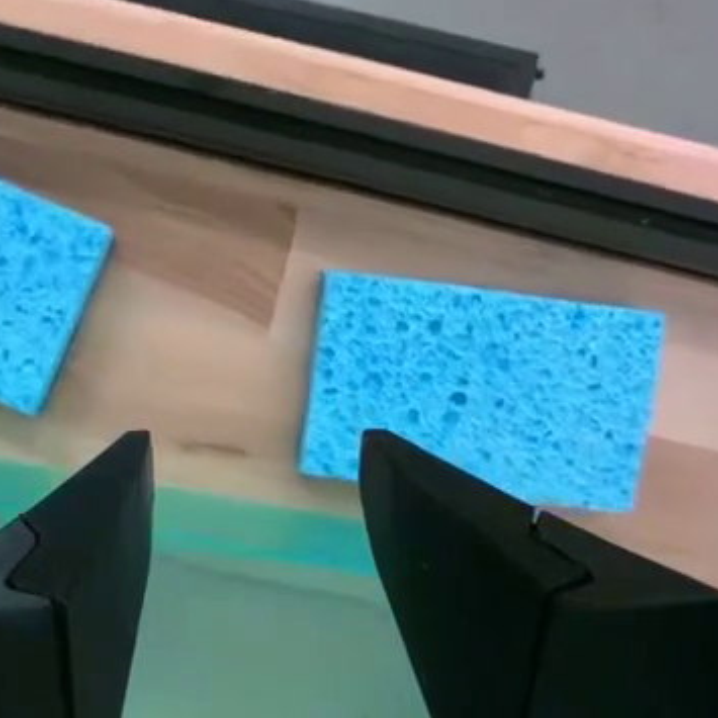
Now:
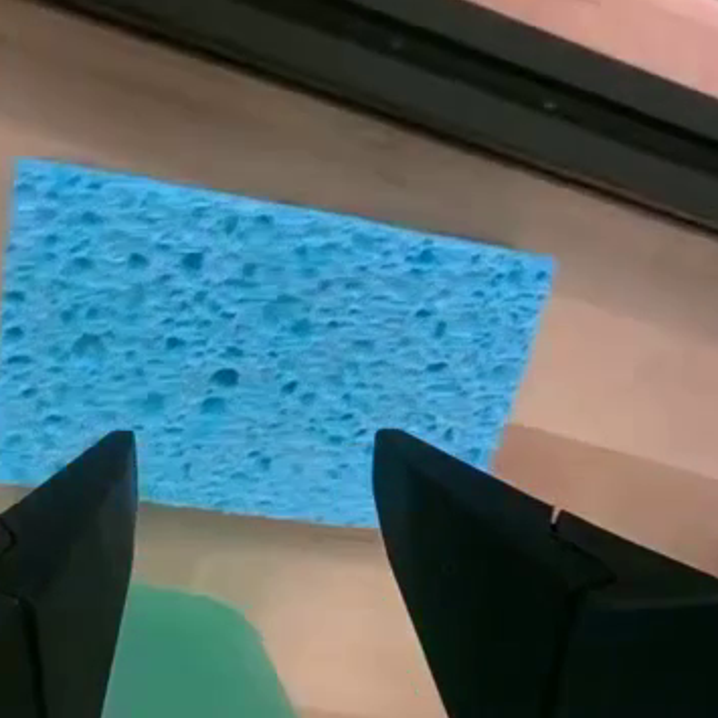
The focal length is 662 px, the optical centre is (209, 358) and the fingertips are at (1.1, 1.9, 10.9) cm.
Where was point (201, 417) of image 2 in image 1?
[443, 425]
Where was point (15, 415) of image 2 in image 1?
[325, 427]
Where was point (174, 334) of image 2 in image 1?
[425, 371]
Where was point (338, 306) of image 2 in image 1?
[527, 348]
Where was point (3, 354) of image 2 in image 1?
[319, 387]
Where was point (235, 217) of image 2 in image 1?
[459, 297]
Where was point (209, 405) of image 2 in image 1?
[448, 416]
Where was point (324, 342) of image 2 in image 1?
[519, 372]
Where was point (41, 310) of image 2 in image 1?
[344, 358]
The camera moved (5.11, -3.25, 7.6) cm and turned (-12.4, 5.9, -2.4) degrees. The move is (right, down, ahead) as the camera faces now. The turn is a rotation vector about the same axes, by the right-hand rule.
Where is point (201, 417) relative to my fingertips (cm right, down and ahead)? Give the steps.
Match in image 1: (443, 425)
Lens distortion: small
With the camera's turn undone = (443, 425) rotated by (12.4, -5.9, 2.4) degrees = (369, 289)
Parallax in x = 369 - 201 = 168 px
Pixels from centre = 369 - 209 = 160 px
Depth = (focal length · move right - pixels from centre · move ahead) / parallax = (662 · 5.11 - 160 · 7.6) / 168 = (3382.82 - 1216) / 168 = 2166.82 / 168 = 12.9 cm
Right of the camera = (x - centre x) · depth / focal length = (201 - 209) · 12.9 / 662 = -0.2 cm
Down from the camera = (y - centre y) · depth / focal length = (417 - 358) · 12.9 / 662 = 1.1 cm
From the fingertips = (right, down, depth) - fingertips = (-0.2, 1.1, 12.9) - (1.1, 1.9, 10.9) = (-1.3, -0.8, 2.0) cm
Between the fingers? no
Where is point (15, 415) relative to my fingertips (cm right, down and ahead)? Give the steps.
Match in image 1: (325, 427)
Lens distortion: small
With the camera's turn undone = (325, 427) rotated by (12.4, -5.9, 2.4) degrees = (256, 286)
Parallax in x = 256 - 15 = 241 px
Pixels from centre = 256 - 209 = 47 px
Depth = (focal length · move right - pixels from centre · move ahead) / parallax = (662 · 5.11 - 47 · 7.6) / 241 = (3382.82 - 357.2) / 241 = 3025.62 / 241 = 12.6 cm
Right of the camera = (x - centre x) · depth / focal length = (15 - 209) · 12.6 / 662 = -3.7 cm
Down from the camera = (y - centre y) · depth / focal length = (415 - 358) · 12.6 / 662 = 1.1 cm
From the fingertips = (right, down, depth) - fingertips = (-3.7, 1.1, 12.6) - (1.1, 1.9, 10.9) = (-4.8, -0.8, 1.7) cm
Between the fingers? no
